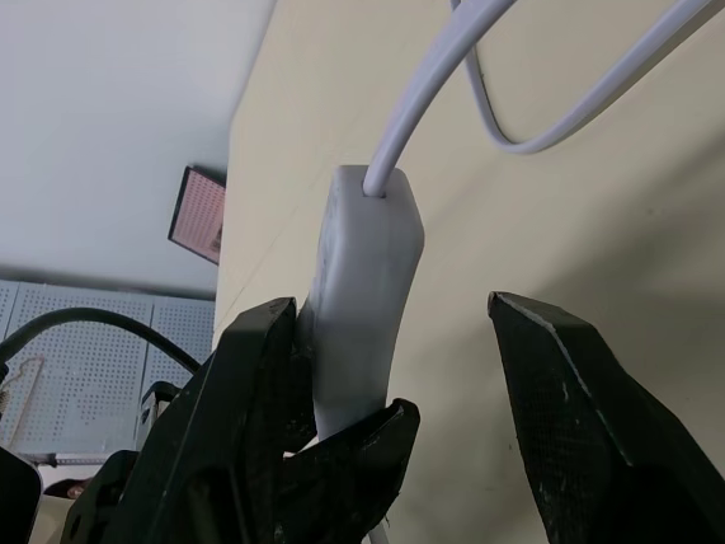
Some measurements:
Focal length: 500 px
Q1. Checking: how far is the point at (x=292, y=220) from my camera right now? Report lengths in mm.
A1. 410 mm or so.

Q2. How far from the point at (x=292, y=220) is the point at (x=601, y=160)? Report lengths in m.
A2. My estimate is 0.30 m.

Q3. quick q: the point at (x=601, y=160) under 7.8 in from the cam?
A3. yes

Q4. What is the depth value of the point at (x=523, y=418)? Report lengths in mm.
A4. The depth is 88 mm.

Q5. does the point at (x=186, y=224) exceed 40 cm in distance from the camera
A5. yes

